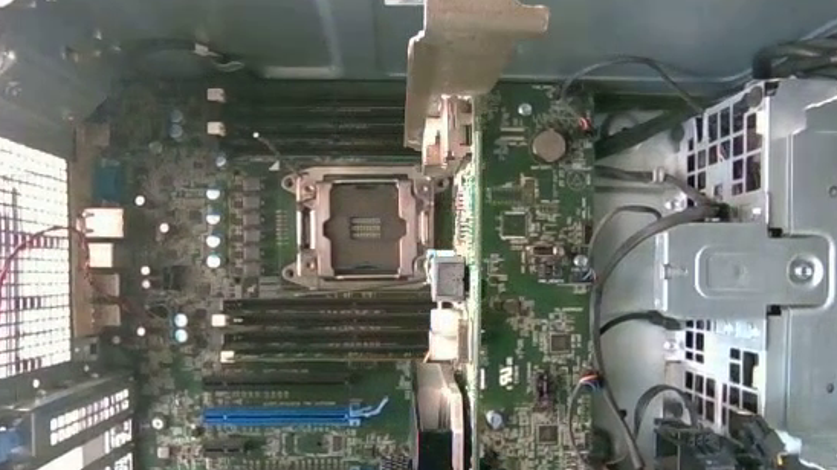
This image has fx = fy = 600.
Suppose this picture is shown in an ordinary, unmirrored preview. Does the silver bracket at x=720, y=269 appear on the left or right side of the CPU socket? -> right
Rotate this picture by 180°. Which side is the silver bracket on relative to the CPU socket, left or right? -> left
